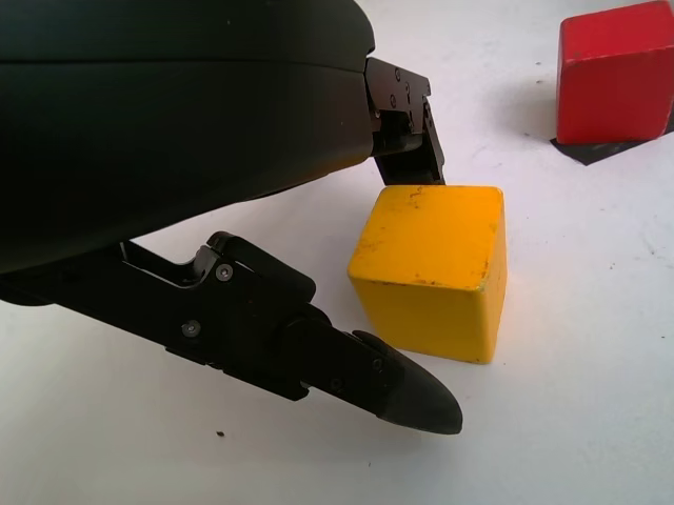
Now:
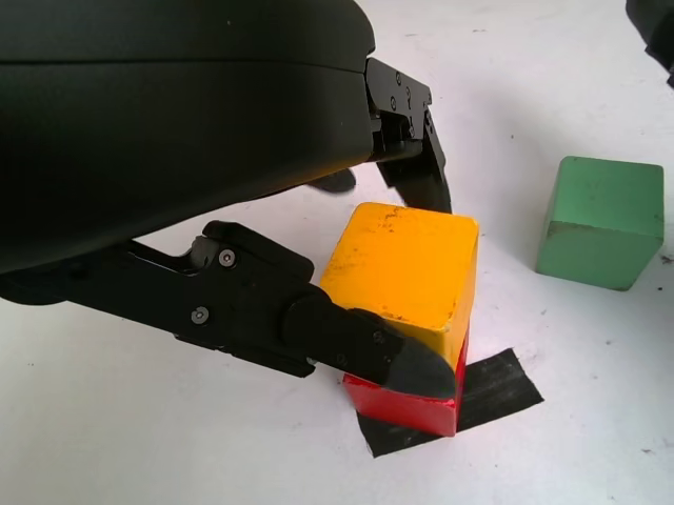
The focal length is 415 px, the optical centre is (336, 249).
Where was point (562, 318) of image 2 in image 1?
out of view
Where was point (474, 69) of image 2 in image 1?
out of view
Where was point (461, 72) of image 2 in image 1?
out of view
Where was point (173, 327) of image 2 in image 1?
on the gripper
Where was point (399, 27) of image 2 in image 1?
out of view
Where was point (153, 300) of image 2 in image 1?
on the gripper
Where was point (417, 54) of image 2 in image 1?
out of view
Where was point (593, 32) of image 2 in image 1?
out of view
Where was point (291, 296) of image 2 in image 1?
on the gripper
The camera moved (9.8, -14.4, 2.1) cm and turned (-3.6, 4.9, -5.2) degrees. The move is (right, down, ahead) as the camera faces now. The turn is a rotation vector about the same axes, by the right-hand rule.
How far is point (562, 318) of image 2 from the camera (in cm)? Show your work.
In image 1: out of view, so can't triangulate
Estimated depth ≈ 22.5 cm
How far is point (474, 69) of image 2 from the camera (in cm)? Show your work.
In image 1: out of view, so can't triangulate
Estimated depth ≈ 35.6 cm
